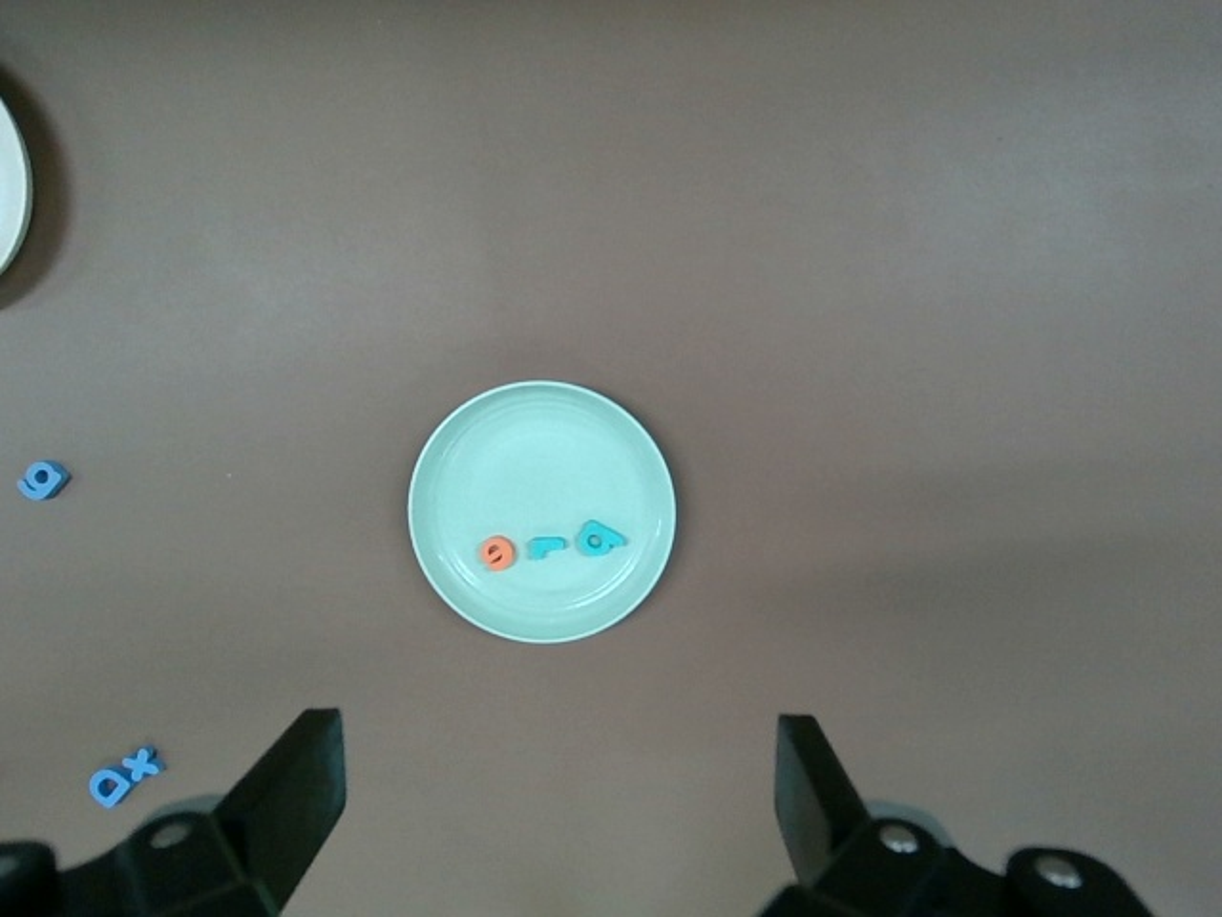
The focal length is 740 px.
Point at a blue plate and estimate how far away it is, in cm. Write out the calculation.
Position in the image: (541, 495)
Edge pixels: (483, 393), (601, 629)
Span in pixels = √((601 − 483)² + (629 − 393)²) = 264 px
Actual span ≈ 19.8 cm
Distance = focal length × actual span ÷ span in pixels = 740 × 19.8 ÷ 264 = 55.5 cm
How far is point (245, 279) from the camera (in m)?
0.55
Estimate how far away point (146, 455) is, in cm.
57.3
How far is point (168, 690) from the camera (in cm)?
60.1
